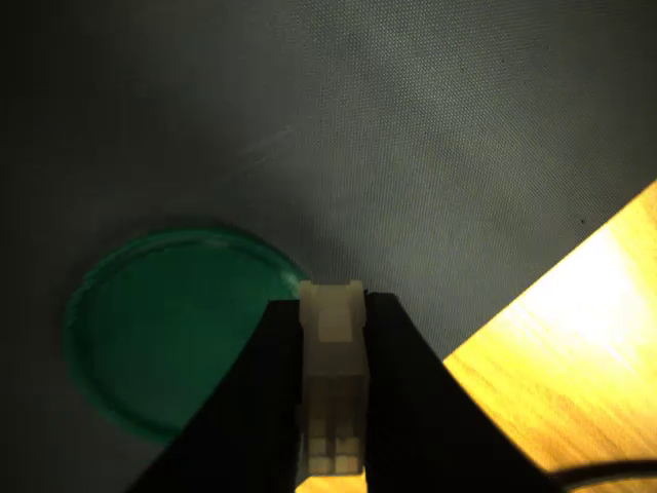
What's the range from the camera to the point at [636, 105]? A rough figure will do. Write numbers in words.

fifteen centimetres

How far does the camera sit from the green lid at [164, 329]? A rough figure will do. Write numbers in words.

seventeen centimetres

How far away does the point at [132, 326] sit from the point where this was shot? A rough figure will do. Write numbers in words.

sixteen centimetres

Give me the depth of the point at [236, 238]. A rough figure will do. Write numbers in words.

sixteen centimetres

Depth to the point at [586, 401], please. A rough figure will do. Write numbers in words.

nineteen centimetres

